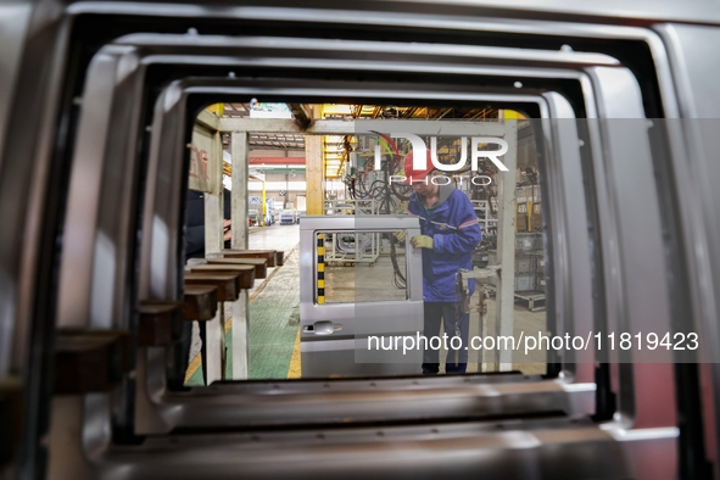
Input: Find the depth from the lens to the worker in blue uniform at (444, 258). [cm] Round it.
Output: I'd estimate 342 centimeters.
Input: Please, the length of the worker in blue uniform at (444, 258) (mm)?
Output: Best guess, 1678 millimeters.
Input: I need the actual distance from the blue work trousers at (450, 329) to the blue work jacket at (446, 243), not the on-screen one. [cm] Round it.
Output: roughly 66 centimeters
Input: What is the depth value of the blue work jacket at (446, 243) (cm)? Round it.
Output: Looks like 339 centimeters.
